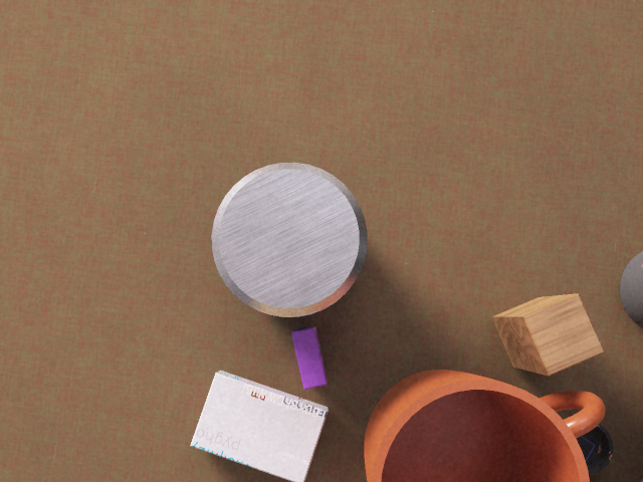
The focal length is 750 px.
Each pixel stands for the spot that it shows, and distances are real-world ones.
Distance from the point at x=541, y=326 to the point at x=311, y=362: 0.12m
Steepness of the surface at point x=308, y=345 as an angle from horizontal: 0°
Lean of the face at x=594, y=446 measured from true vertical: 90°
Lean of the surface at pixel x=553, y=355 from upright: 90°
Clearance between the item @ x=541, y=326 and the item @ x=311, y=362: 0.11m
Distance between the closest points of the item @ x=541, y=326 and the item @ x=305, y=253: 0.09m
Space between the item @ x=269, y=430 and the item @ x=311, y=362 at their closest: 0.01m
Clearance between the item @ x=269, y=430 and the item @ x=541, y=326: 0.11m
